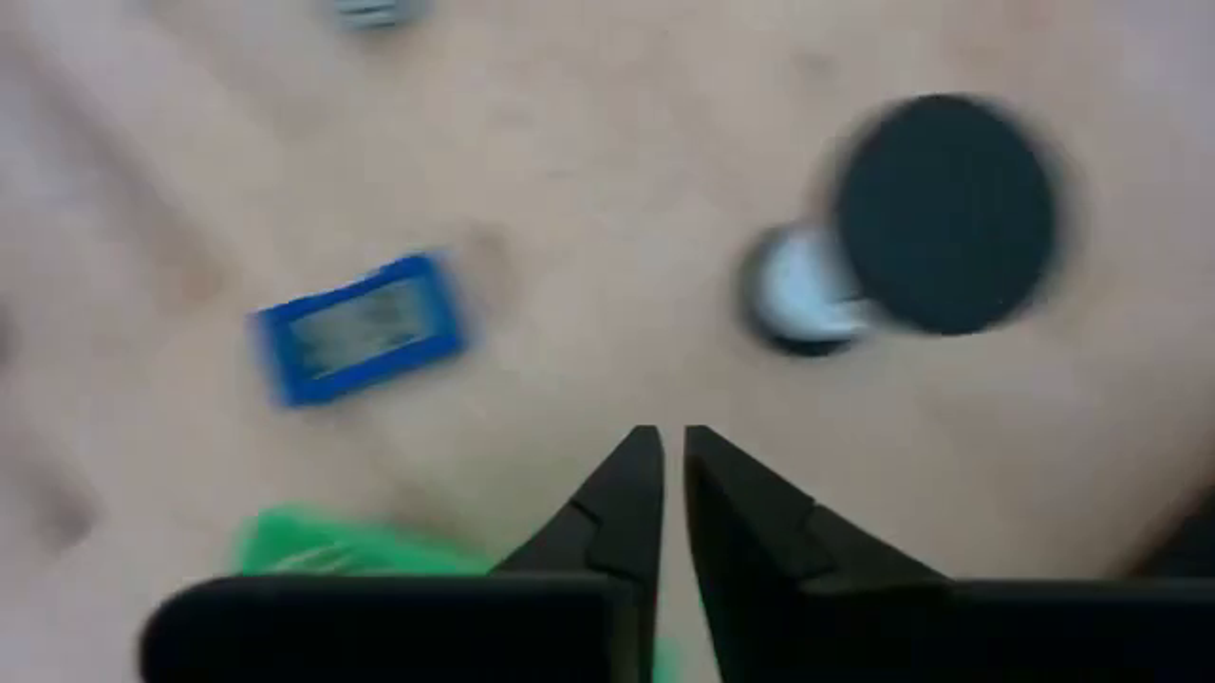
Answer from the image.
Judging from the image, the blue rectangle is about 64 mm long.
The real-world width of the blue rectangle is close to 34 mm.
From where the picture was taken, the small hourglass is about 114 mm away.
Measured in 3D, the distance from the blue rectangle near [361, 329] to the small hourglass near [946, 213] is 170 mm.
